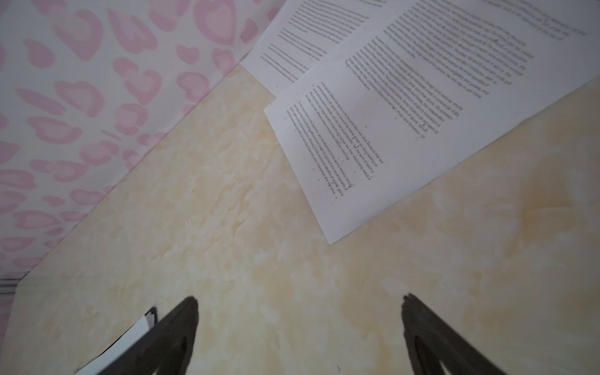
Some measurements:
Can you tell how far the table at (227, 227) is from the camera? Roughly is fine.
approx. 29 cm
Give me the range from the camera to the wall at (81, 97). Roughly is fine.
approx. 36 cm
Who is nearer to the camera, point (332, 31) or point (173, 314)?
point (173, 314)
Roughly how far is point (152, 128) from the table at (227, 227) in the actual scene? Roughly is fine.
approx. 32 cm
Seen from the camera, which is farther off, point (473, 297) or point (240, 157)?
point (240, 157)
